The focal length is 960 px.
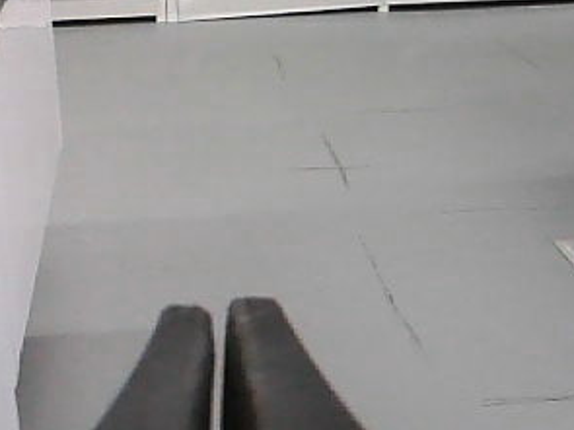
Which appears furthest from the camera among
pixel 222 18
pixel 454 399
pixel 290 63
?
pixel 222 18

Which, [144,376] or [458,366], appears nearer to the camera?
[144,376]

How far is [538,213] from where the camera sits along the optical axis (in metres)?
2.323

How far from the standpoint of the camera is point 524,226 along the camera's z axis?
226.0cm

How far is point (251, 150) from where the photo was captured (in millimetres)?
2659

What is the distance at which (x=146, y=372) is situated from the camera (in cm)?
9.7

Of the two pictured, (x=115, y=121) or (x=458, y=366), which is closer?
(x=458, y=366)

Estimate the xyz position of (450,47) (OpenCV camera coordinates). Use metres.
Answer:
(0.599, -0.616, 3.526)

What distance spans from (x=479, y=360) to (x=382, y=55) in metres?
1.856

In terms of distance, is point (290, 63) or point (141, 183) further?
point (290, 63)

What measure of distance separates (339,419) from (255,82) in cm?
312.7

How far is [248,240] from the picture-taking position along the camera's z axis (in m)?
2.184

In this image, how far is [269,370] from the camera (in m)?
0.098

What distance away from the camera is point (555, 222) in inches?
89.87

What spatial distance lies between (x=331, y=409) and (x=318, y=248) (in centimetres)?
207.0

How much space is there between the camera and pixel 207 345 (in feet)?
0.342

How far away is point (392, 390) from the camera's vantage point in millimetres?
1713

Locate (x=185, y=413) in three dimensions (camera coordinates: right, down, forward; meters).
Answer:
(-0.009, 0.018, 0.089)

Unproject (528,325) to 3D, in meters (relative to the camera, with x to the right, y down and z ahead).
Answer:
(0.457, 0.208, 1.899)

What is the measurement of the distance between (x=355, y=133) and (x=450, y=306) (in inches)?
36.97

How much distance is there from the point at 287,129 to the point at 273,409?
2.720m

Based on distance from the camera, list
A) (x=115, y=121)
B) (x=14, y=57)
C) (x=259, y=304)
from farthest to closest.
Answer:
(x=115, y=121) → (x=14, y=57) → (x=259, y=304)

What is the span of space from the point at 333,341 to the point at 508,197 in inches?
30.53
